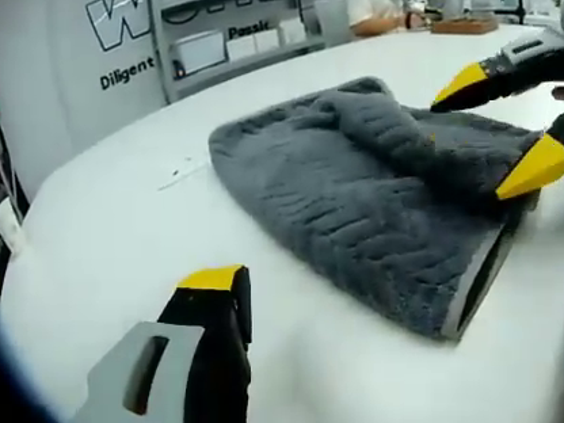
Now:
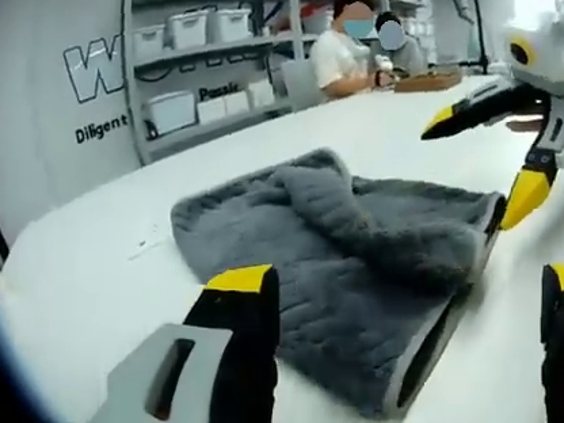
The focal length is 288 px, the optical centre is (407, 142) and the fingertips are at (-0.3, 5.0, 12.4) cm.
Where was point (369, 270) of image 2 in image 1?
[428, 189]
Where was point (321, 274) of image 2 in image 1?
[379, 191]
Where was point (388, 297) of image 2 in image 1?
[448, 216]
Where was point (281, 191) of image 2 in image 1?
[328, 115]
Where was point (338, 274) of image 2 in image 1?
[395, 192]
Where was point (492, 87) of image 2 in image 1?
[535, 43]
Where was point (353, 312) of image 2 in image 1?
[412, 229]
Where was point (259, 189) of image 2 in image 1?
[304, 114]
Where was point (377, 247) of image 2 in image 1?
[443, 164]
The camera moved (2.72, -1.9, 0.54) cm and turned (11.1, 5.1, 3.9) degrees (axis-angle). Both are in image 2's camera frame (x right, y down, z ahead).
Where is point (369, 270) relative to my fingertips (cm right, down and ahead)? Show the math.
Same point in image 1: (428, 189)
Lens distortion: too large to triangulate
Depth ≈ 18.6 cm
Right of the camera ≈ -2.7 cm
Down from the camera ≈ 8.9 cm
Offset = (right, down, depth) - fingertips = (-2.7, 8.9, 18.6) - (-0.3, 5.0, 12.4) = (-2.4, 3.9, 6.2) cm
Would closing now pinch that exact spot? no
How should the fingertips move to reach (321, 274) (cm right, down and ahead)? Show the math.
Same point in image 1: (379, 191)
Lens distortion: too large to triangulate
Depth ≈ 18.3 cm
Right of the camera ≈ -6.1 cm
Down from the camera ≈ 9.4 cm
Offset = (right, down, depth) - fingertips = (-6.1, 9.4, 18.3) - (-0.3, 5.0, 12.4) = (-5.8, 4.4, 5.9) cm
Would closing now pinch that exact spot? no
